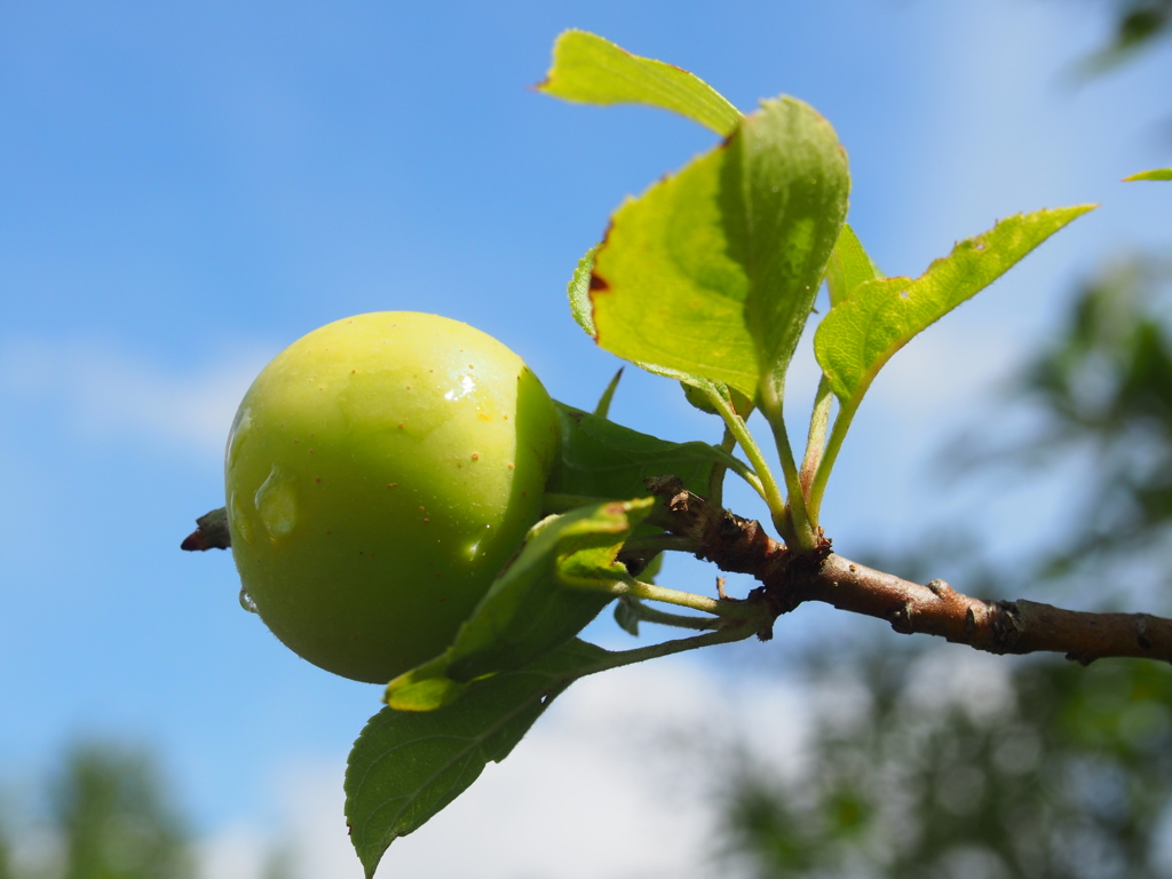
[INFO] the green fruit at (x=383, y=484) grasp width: 40 millimeters.
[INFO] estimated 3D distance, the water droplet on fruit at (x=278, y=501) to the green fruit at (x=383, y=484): 12 millimeters.
